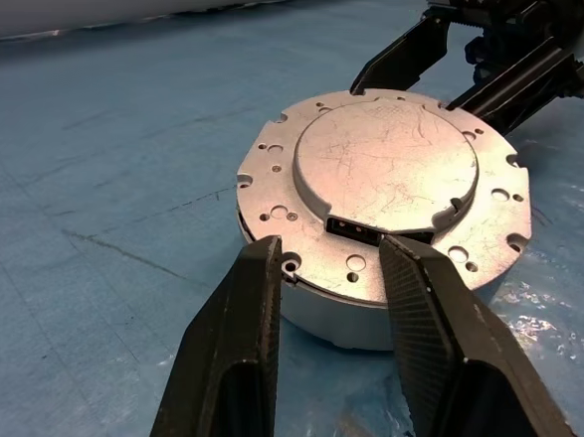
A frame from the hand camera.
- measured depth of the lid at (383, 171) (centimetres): 11.7
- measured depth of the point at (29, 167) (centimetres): 20.4
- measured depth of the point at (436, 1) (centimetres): 19.7
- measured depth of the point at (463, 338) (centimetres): 5.9
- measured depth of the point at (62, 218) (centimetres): 16.9
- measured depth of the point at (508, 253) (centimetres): 10.3
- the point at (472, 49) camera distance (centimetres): 20.3
